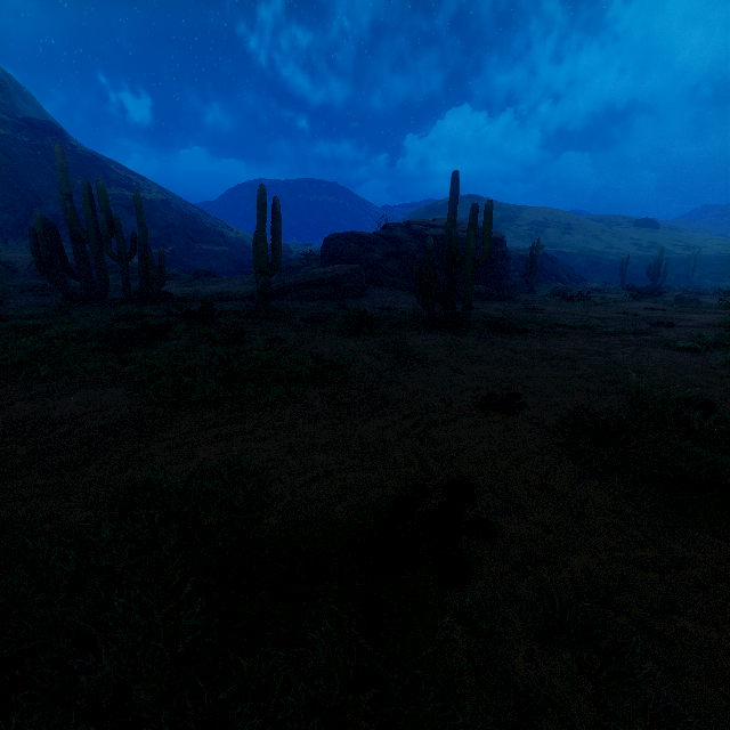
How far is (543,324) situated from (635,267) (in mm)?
57862

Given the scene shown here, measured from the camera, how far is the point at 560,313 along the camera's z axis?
1277 centimetres

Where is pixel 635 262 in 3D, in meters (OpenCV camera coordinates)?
(40.66, -15.32, 54.78)

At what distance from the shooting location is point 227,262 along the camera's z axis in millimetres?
44906

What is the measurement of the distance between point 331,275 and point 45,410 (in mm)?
13897

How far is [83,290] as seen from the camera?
14484mm

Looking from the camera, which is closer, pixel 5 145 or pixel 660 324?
pixel 660 324

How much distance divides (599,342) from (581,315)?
499cm

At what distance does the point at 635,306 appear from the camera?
15727 millimetres

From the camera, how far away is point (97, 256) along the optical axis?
14.0 m

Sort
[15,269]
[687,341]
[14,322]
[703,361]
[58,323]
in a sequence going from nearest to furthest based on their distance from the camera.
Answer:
[703,361] < [687,341] < [14,322] < [58,323] < [15,269]

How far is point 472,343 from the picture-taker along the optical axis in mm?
7480

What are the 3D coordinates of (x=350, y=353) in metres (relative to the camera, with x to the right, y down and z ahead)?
(-0.26, -0.22, 6.59)

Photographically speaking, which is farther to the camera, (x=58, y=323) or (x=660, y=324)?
(x=660, y=324)

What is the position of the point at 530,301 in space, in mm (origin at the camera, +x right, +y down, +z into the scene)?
(7950, -3032, 17484)

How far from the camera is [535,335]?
28.3ft

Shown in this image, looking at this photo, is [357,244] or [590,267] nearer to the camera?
[357,244]

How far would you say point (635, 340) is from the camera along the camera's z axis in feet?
26.8

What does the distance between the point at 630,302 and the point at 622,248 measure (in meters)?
57.6

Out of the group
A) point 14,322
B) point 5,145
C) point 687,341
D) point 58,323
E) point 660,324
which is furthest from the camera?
point 5,145

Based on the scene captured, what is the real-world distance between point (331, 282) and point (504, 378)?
12.9m

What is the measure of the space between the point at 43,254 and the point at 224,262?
33140 mm

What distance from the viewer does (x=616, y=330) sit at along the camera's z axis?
9570mm
